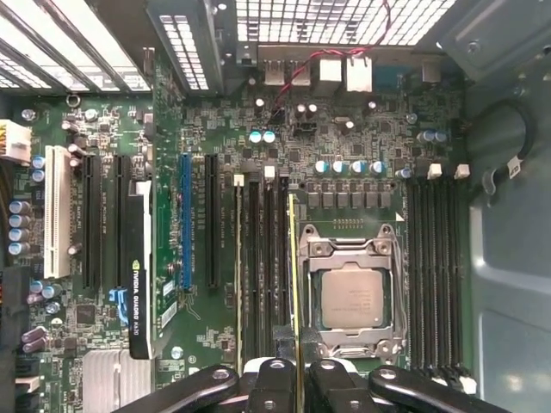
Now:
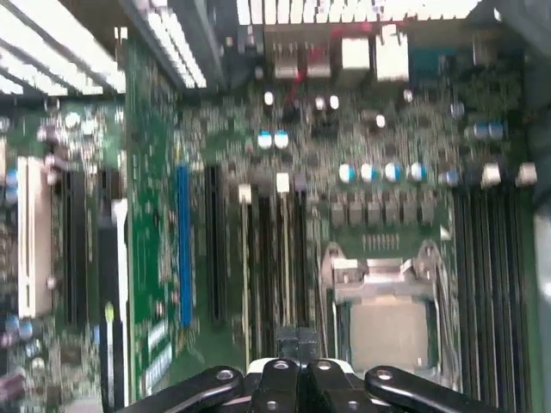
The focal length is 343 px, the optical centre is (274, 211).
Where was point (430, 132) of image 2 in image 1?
[390, 135]
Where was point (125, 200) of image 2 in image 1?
[149, 181]
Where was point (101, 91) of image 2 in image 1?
[117, 90]
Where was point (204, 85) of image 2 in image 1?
[206, 88]
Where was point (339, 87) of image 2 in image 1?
[317, 95]
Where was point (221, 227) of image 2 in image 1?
[217, 208]
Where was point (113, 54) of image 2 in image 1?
[137, 62]
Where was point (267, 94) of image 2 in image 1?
[258, 99]
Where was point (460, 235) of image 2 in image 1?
[411, 218]
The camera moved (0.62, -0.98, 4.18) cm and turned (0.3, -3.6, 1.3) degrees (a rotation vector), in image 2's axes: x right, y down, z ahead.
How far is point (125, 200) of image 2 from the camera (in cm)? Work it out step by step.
Same point in image 1: (149, 181)
Lens distortion: small
Without the rotation = (149, 181) rotated by (-0.3, 3.6, -1.3) degrees = (172, 186)
Shift in x = 172 − 125 = 47 px
Pixels from centre = 172 − 274 = -102 px
Depth = (focal length × move right − pixels from centre × move ahead) / shift = (343 × 0.62 − (-102) × 4.18) / 47 = (212.66 − (-426.36)) / 47 = 639.02 / 47 = 13.6 cm
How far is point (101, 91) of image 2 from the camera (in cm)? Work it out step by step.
Same point in image 1: (117, 90)
Lens distortion: small
Without the rotation = (117, 90) rotated by (-0.3, 3.6, -1.3) degrees = (140, 98)
Shift in x = 140 − 101 = 39 px
Pixels from centre = 140 − 274 = -134 px
Depth = (focal length × move right − pixels from centre × move ahead) / shift = (343 × 0.62 − (-134) × 4.18) / 39 = (212.66 − (-560.12)) / 39 = 772.78 / 39 = 19.8 cm
